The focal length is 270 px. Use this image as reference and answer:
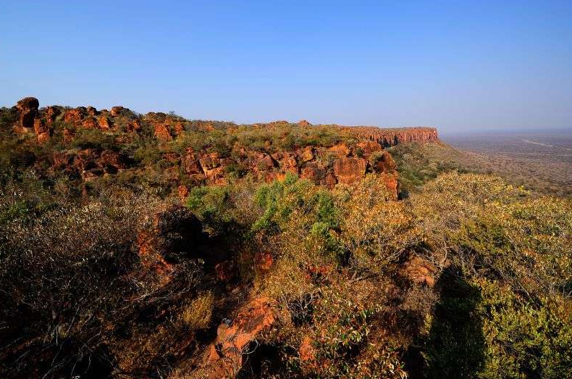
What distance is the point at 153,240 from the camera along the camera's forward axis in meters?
10.3

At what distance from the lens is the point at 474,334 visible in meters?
7.51

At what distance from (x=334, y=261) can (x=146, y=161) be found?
2901 centimetres

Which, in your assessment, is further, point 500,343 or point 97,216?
point 97,216

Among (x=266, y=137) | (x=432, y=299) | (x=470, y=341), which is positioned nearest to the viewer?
(x=470, y=341)

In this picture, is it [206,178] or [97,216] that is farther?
[206,178]

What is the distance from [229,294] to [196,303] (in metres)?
2.41

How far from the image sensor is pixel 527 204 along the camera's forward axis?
14.3 metres

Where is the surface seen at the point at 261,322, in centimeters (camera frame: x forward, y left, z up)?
(848, 75, -410)

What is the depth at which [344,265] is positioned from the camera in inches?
487

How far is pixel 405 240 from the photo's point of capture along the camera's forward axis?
11363 mm

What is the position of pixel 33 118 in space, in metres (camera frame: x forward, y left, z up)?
(35.73, 33.06, 9.30)

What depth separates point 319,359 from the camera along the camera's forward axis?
21.2 feet

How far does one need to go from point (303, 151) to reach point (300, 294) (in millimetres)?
27398

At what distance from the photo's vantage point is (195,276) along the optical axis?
11635 mm

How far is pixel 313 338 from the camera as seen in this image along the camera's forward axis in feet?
22.0

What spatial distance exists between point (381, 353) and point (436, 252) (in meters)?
10.9

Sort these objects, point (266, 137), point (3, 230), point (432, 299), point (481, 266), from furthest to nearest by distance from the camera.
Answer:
1. point (266, 137)
2. point (481, 266)
3. point (432, 299)
4. point (3, 230)

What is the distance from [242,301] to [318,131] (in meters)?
32.8

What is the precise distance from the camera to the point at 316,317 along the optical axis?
279 inches

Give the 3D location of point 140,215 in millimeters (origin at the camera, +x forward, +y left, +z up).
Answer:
(10848, 5787, -1034)

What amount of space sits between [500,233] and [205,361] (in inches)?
520

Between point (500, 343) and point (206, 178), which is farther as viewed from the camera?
point (206, 178)
